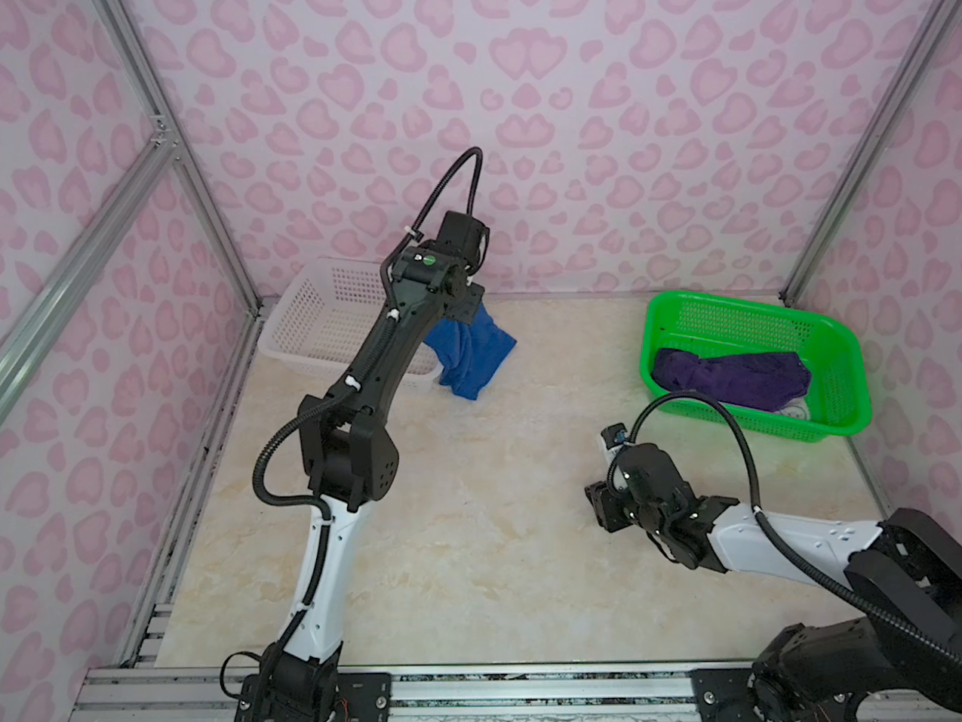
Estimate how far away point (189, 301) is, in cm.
104.4
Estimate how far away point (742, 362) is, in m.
1.105
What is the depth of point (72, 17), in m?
0.755
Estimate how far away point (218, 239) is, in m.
1.112
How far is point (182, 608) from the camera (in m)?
0.839
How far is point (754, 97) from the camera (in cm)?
93.9
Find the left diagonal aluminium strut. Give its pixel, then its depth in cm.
(149, 161), 88.1 cm
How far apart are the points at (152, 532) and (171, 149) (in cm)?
62.8
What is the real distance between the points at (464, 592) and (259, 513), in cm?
36.0
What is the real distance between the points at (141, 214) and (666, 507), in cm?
93.3
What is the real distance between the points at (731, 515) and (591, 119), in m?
0.672
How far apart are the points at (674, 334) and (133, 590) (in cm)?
104.9
